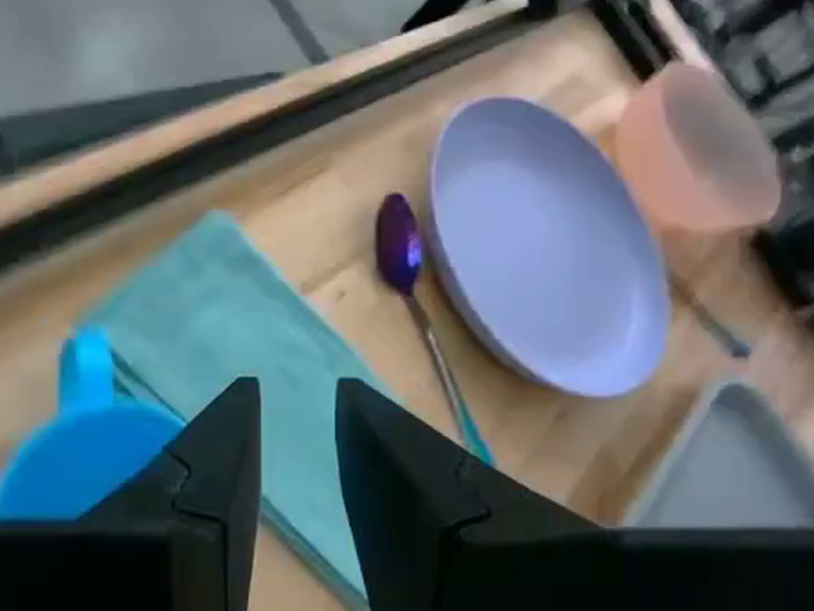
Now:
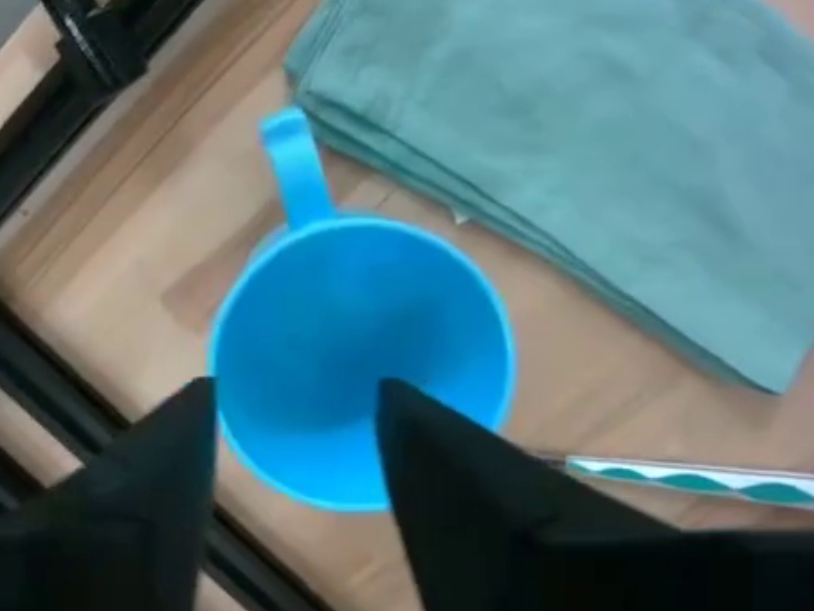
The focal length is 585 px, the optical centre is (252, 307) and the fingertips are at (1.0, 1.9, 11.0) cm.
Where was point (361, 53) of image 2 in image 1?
[136, 326]
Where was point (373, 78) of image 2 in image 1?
[142, 345]
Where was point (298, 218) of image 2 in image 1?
[86, 398]
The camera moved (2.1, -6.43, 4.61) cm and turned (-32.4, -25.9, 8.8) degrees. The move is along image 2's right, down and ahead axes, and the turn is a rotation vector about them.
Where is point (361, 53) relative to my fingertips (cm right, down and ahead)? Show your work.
In image 1: (136, 326)
Lens distortion: small
Without the rotation = (136, 326) rotated by (32.4, 25.9, -8.8) degrees = (390, -47)
Shift in y = -47 - 53 = -100 px
Pixels from centre = -47 - 307 = -354 px
Depth = (focal length × move down - pixels from centre × move ahead) / shift = (585 × (-6.43) - (-354) × 4.61) / (-100) = (-3761.55 - (-1631.94)) / (-100) = -2129.61 / (-100) = 21.3 cm
Right of the camera = (x - centre x) × depth / focal length = (361 - 252) × 21.3 / 585 = 4.0 cm
Down from the camera = (y - centre y) × depth / focal length = (53 - 307) × 21.3 / 585 = -9.2 cm
Offset = (right, down, depth) - fingertips = (4.0, -9.2, 21.3) - (1.0, 1.9, 11.0) = (3.0, -11.1, 10.3) cm
Between the fingers? no
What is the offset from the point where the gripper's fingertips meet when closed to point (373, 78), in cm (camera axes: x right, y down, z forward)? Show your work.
In image 1: (142, 345)
Lens distortion: small
Without the rotation = (142, 345) rotated by (32.4, 25.9, -8.8) degrees = (400, -24)
Shift in y = -24 - 78 = -102 px
Pixels from centre = -24 - 307 = -331 px
Depth = (focal length × move down - pixels from centre × move ahead) / shift = (585 × (-6.43) - (-331) × 4.61) / (-102) = (-3761.55 - (-1525.91)) / (-102) = -2235.64 / (-102) = 21.9 cm
Right of the camera = (x - centre x) × depth / focal length = (373 - 252) × 21.9 / 585 = 4.5 cm
Down from the camera = (y - centre y) × depth / focal length = (78 - 307) × 21.9 / 585 = -8.6 cm
Offset = (right, down, depth) - fingertips = (4.5, -8.6, 21.9) - (1.0, 1.9, 11.0) = (3.5, -10.5, 10.9) cm
Between the fingers? no
